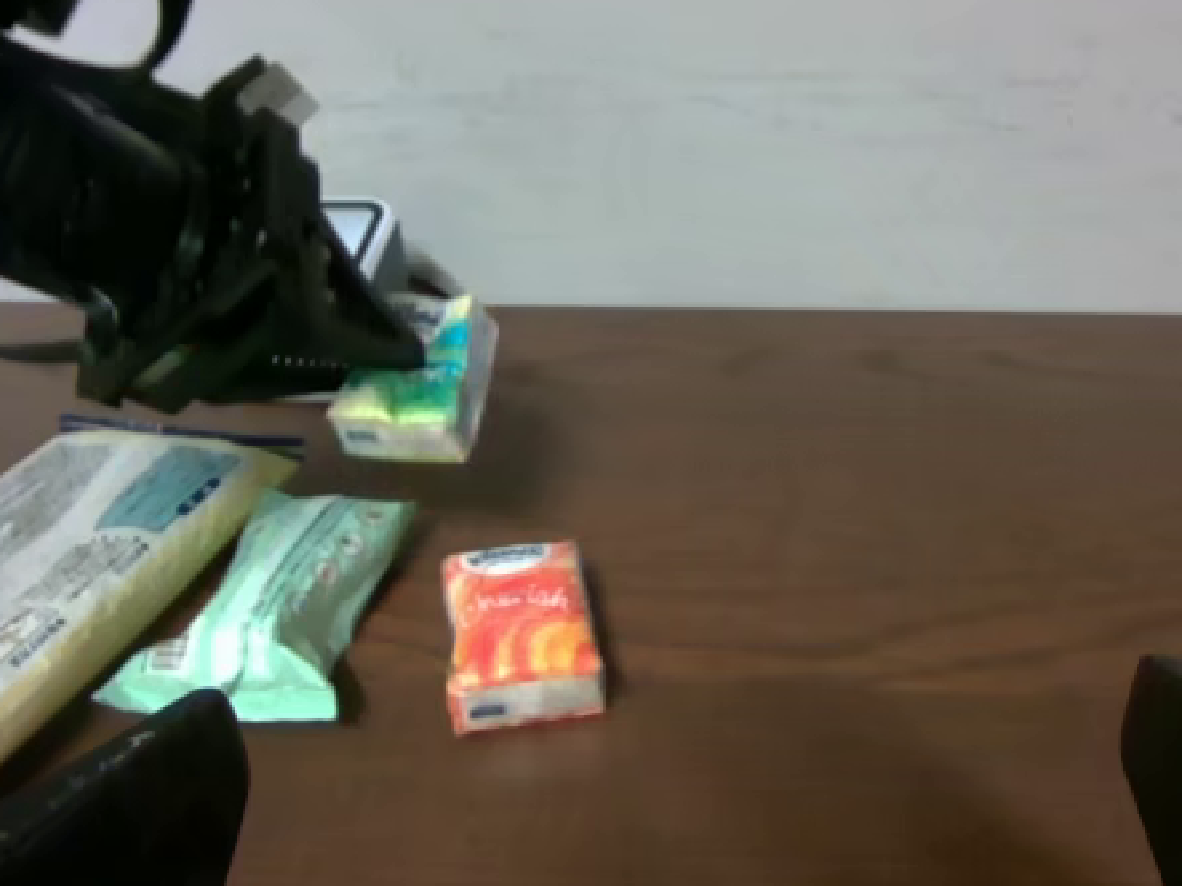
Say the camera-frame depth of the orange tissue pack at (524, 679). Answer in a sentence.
The camera is separated from the orange tissue pack at (524, 679) by 29 centimeters.
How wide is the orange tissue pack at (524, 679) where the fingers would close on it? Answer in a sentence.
The width of the orange tissue pack at (524, 679) is 5 centimeters.
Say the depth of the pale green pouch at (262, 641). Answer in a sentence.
From the viewpoint of this photo, the pale green pouch at (262, 641) is 29 centimeters away.
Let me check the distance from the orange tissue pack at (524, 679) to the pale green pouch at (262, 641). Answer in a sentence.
The estimated distance from the pale green pouch at (262, 641) to the orange tissue pack at (524, 679) is 9 centimeters.
